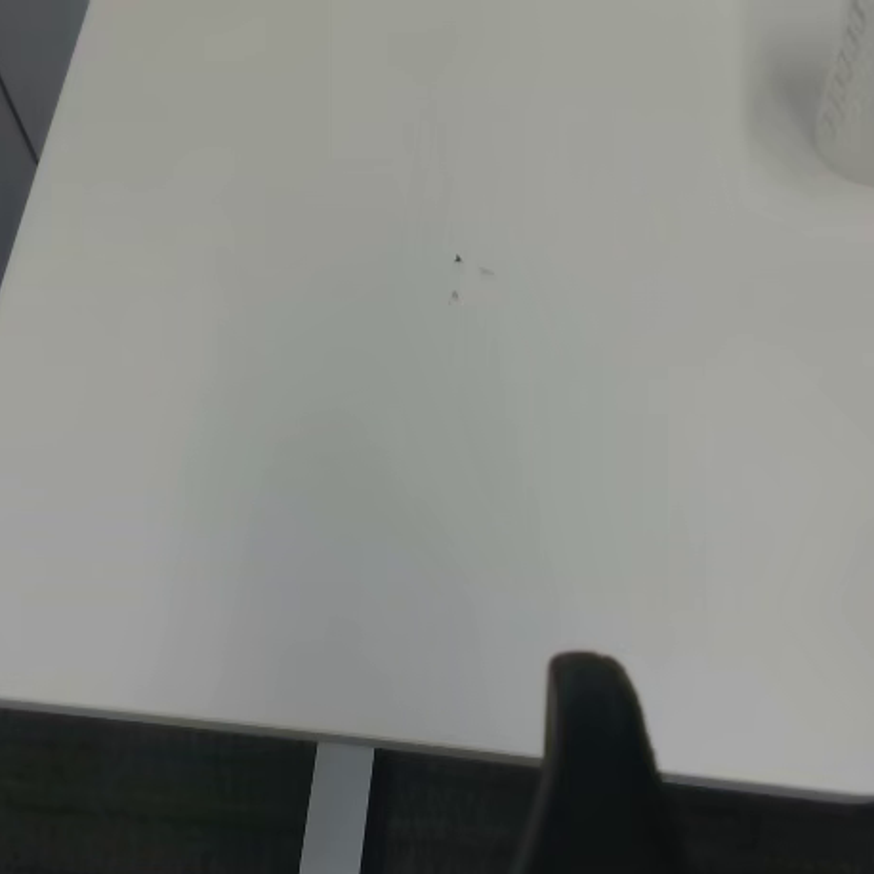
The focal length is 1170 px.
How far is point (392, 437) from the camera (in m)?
0.55
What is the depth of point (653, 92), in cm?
62.9
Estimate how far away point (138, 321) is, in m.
0.58
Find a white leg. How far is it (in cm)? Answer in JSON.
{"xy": [331, 869], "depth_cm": 127.5}
